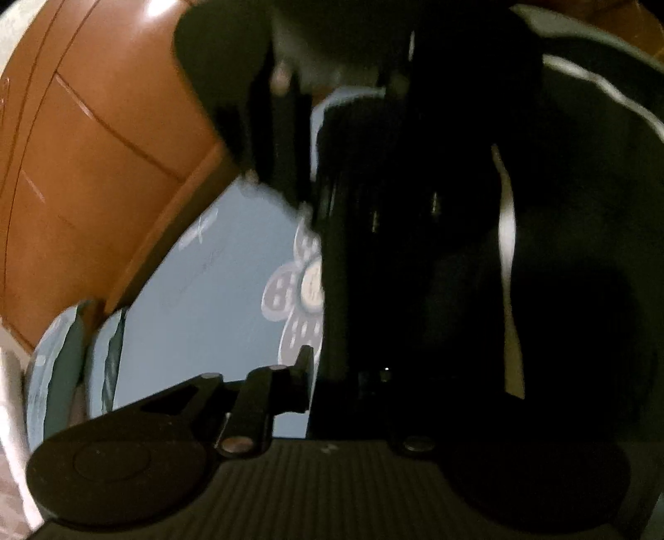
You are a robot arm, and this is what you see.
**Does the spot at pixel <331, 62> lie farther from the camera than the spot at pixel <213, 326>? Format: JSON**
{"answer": false}

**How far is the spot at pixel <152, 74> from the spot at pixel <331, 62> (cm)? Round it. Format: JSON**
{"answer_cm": 47}

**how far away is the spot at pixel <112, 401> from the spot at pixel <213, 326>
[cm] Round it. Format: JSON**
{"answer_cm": 45}

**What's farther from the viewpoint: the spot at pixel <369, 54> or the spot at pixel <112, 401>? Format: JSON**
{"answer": "spot at pixel <112, 401>"}

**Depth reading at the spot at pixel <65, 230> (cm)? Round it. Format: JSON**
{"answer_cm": 51}

